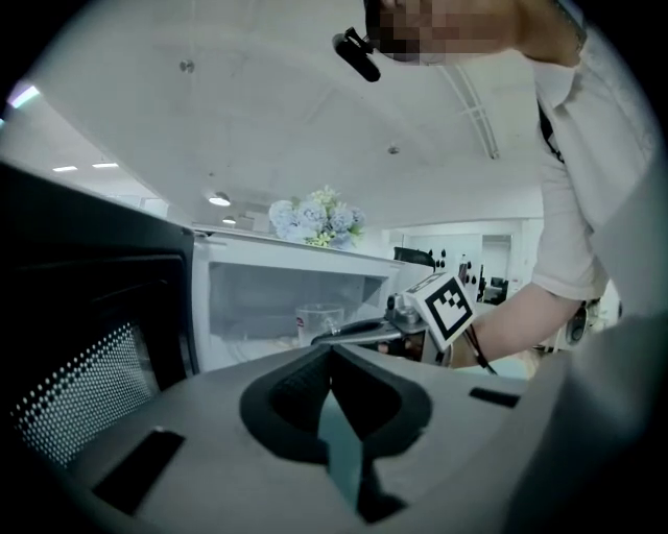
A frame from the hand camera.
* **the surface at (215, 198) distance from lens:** 3.105 m
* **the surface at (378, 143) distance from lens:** 2.754 m
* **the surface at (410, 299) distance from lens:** 0.171 m
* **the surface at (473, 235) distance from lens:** 3.789 m
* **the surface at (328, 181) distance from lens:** 4.553 m
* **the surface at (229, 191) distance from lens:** 4.908 m
